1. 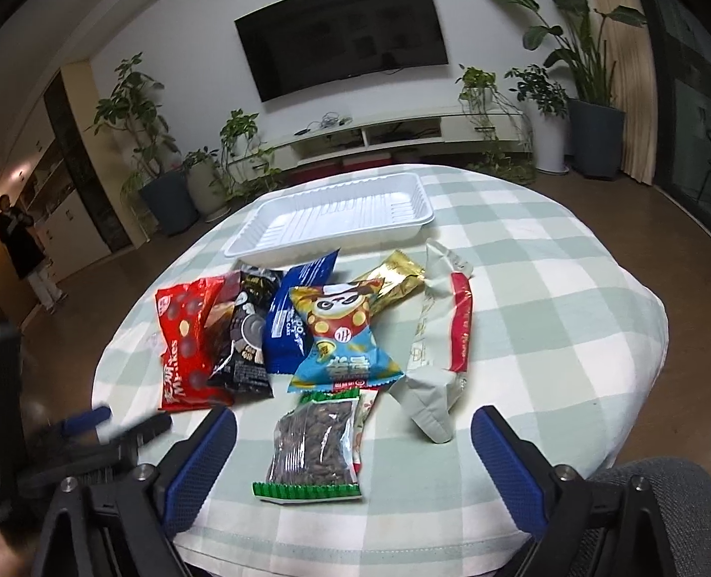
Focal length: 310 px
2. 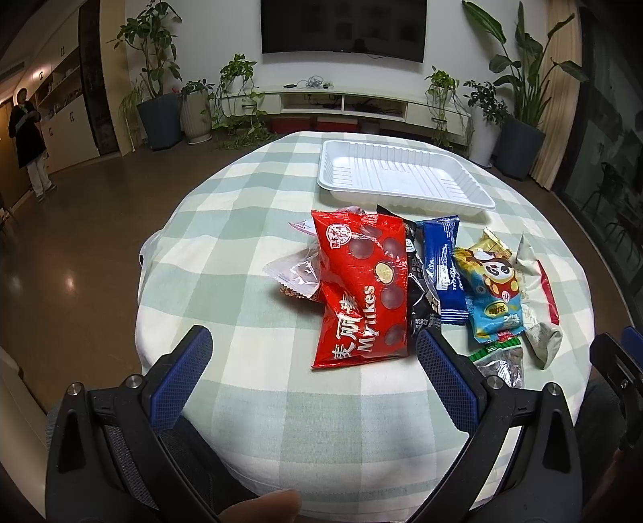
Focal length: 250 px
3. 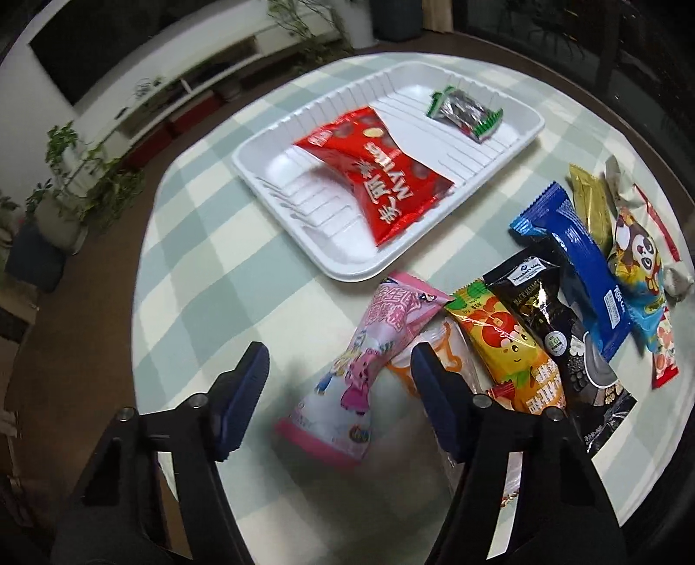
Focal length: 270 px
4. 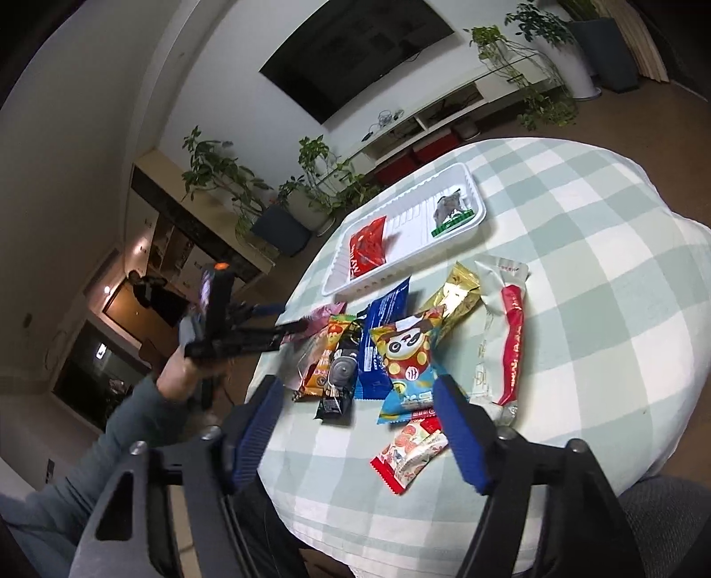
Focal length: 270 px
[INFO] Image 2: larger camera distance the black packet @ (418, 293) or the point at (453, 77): point at (453, 77)
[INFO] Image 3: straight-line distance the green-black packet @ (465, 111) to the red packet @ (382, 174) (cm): 15.0
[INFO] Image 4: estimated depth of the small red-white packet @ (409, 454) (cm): 18.7
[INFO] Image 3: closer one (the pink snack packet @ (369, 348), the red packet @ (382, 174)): pink snack packet
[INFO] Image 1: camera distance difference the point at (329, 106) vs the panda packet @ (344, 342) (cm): 177.0
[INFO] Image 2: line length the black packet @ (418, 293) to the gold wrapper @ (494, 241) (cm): 18.7
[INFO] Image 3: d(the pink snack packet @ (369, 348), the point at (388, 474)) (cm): 8.0
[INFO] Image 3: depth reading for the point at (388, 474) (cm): 12.4
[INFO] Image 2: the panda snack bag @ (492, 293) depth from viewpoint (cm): 20.1
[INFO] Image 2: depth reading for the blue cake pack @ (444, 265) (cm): 23.6
